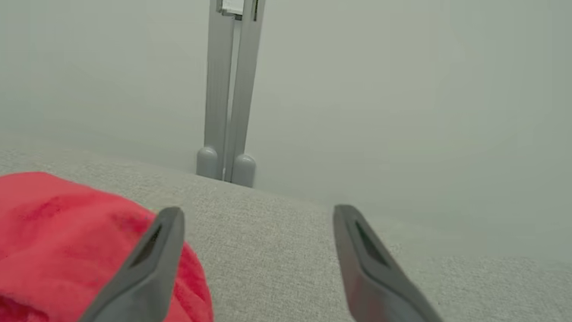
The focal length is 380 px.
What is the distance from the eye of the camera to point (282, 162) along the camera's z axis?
26.09 inches

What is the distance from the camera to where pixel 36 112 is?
680 millimetres

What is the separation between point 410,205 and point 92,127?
1.949 feet

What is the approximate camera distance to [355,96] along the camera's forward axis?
23.26 inches

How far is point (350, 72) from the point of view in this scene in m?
0.576

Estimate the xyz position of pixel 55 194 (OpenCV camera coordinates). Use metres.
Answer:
(-0.106, 0.015, 0.162)

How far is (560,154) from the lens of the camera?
59.0 centimetres

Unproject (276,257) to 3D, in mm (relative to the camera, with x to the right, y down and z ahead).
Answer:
(-7, 76, 292)

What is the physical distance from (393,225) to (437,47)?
0.292 m

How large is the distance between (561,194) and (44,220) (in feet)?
2.321

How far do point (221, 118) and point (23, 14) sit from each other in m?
0.375

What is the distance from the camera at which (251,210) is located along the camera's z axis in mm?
342

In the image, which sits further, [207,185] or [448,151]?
[448,151]

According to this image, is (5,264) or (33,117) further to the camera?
(33,117)

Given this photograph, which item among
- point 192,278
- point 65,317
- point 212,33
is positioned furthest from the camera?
point 212,33

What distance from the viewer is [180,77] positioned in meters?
0.612

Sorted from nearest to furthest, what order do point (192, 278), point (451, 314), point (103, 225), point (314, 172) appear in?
point (103, 225)
point (192, 278)
point (451, 314)
point (314, 172)

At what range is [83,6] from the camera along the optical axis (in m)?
0.576

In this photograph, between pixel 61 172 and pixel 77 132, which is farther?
pixel 77 132

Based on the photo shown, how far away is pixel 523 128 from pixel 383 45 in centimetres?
23.7

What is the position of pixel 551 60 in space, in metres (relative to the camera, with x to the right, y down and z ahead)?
(0.346, -0.131, 0.534)

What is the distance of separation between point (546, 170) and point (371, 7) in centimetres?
36.2

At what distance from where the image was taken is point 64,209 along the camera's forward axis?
6.06 inches
